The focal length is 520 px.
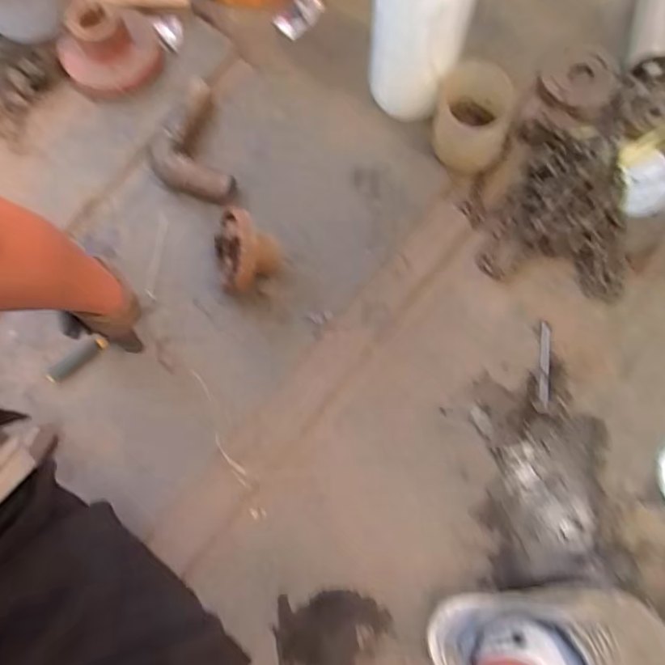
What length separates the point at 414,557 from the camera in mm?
721

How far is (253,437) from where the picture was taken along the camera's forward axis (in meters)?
0.760

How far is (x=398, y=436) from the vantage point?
0.763 meters

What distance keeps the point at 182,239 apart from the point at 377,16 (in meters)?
0.436

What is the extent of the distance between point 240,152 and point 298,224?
17.6cm

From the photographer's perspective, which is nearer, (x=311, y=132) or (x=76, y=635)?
(x=76, y=635)

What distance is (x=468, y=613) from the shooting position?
0.663 meters

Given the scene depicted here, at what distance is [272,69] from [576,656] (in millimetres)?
985

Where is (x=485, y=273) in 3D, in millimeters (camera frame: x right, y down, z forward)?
(242, -94, 823)

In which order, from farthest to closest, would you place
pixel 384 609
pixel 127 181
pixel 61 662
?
pixel 127 181 → pixel 384 609 → pixel 61 662

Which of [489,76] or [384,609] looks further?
[489,76]

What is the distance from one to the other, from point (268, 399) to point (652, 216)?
68.2 centimetres

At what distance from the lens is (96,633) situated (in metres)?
0.290

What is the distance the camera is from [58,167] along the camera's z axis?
0.890m

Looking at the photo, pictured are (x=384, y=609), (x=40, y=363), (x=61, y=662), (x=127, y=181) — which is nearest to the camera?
(x=61, y=662)

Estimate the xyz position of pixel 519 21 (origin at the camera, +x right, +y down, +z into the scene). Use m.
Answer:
(0.336, -0.558, 0.936)

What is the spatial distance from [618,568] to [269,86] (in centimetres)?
94.1

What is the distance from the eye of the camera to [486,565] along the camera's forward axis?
2.367 ft

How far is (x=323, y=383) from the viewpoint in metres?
0.786

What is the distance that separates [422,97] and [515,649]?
0.773 meters

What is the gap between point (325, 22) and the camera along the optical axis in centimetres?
96.0

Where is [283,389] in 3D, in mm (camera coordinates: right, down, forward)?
(-73, 85, 781)

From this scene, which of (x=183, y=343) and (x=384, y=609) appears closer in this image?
(x=384, y=609)
